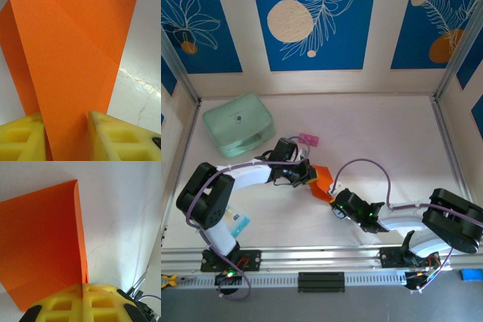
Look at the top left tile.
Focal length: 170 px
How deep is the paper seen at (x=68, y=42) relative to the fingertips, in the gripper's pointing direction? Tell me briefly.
0.021 m more.
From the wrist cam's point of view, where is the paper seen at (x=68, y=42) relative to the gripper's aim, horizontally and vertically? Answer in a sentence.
I'd say 0.001 m to the left and 0.038 m up.
